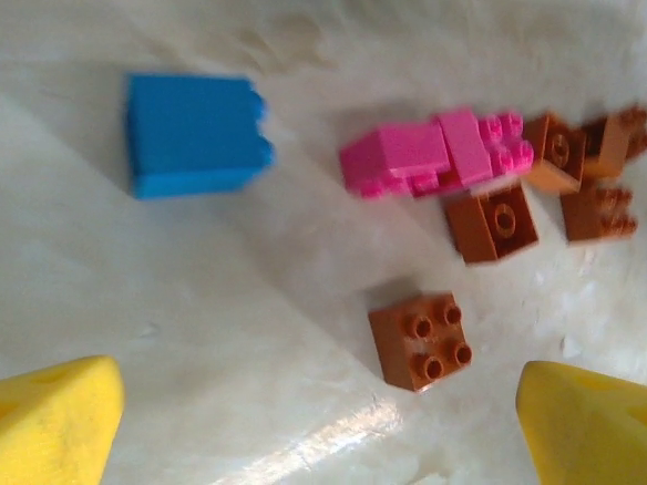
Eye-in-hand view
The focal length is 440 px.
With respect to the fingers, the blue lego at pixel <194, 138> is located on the left.
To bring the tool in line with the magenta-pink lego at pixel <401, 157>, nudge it right.
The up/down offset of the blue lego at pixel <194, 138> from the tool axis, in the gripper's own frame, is 3.7 centimetres up.
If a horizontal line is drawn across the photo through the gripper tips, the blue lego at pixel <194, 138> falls above it.
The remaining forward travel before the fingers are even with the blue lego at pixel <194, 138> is 5.9 centimetres.
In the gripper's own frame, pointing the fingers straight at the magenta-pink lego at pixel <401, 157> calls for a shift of 3.1 centimetres right and 2.2 centimetres up.
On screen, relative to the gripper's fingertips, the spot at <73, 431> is lower.
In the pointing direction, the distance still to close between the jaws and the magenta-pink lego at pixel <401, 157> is 9.0 centimetres.
